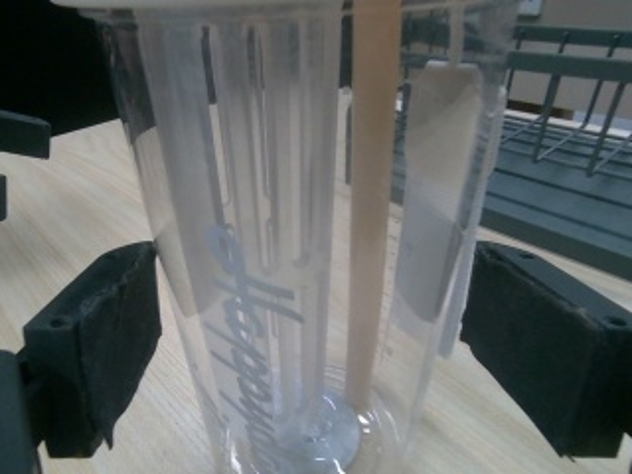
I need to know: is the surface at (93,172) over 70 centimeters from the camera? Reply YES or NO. NO.
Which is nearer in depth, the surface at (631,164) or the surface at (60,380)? That would be the surface at (60,380).
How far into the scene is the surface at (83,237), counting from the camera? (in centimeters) I'd estimate 27.5 centimeters.
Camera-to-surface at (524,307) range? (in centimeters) Close to 8.3 centimeters.
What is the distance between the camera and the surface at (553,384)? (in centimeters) I'd estimate 7.7 centimeters.
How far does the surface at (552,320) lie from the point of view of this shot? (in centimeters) That's 7.7 centimeters.
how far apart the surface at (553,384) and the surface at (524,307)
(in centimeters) About 1.4 centimeters.
